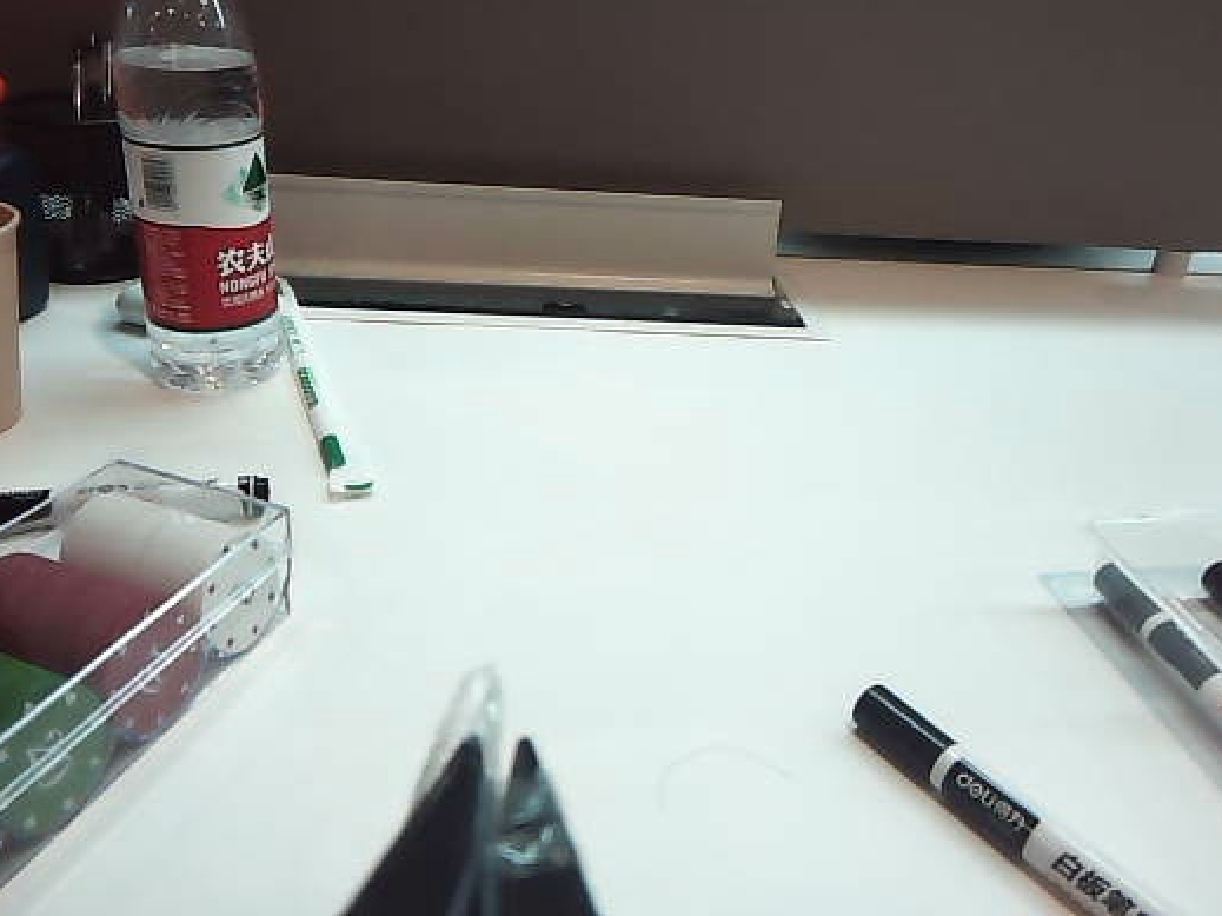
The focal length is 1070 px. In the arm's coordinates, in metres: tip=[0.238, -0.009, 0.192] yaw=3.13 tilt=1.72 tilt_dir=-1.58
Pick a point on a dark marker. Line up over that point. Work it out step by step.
Dark marker: pixel (1004, 811)
Spot straight below the gripper: below the image
Error right in the image ≈ 0.129 m
Error up in the image ≈ 0.166 m
Image right, in the arm's axes = (cos(yaw), sin(yaw)) = (cos(3.13), sin(3.13)) = (-1.000, 0.012)
Image up, in the arm's axes = (-sin(yaw), cos(yaw)) = (-0.012, -1.000)
Move = error right × image right + error up × image up = 0.129 × (-1.000, 0.012) + 0.166 × (-0.012, -1.000) = (-0.131, -0.164) m
New position = tip + move = (0.238, -0.009) + (-0.131, -0.164) = (0.107, -0.173) m
Distance to move = √((-0.131)² + (-0.164)²) = 0.210 m
Already lined up (within 0.02 m)? 0.210 ≥ 0.02, so no
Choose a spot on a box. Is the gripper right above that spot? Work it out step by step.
Box: pixel (1145, 549)
Spot straight below the gripper: below the image
Error right in the image ≈ 0.248 m
Error up in the image ≈ 0.328 m
Image right, in the arm's axes = (cos(yaw), sin(yaw)) = (cos(3.13), sin(3.13)) = (-1.000, 0.012)
Image up, in the arm's axes = (-sin(yaw), cos(yaw)) = (-0.012, -1.000)
Move = error right × image right + error up × image up = 0.248 × (-1.000, 0.012) + 0.328 × (-0.012, -1.000) = (-0.252, -0.325) m
New position = tip + move = (0.238, -0.009) + (-0.252, -0.325) = (-0.014, -0.334) m
Distance to move = √((-0.252)² + (-0.325)²) = 0.411 m
Lined up (within 0.02 m)? 0.411 ≥ 0.02, so no
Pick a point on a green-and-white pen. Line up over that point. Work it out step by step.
Green-and-white pen: pixel (321, 403)
Spot straight below the gripper: below the image
Error right in the image ≈ -0.121 m
Error up in the image ≈ 0.398 m
Image right, in the arm's axes = (cos(yaw), sin(yaw)) = (cos(3.13), sin(3.13)) = (-1.000, 0.012)
Image up, in the arm's axes = (-sin(yaw), cos(yaw)) = (-0.012, -1.000)
Move = error right × image right + error up × image up = -0.121 × (-1.000, 0.012) + 0.398 × (-0.012, -1.000) = (0.116, -0.399) m
New position = tip + move = (0.238, -0.009) + (0.116, -0.399) = (0.354, -0.408) m
Distance to move = √(0.116² + (-0.399)²) = 0.416 m
Already lined up (within 0.02 m)? 0.416 ≥ 0.02, so no
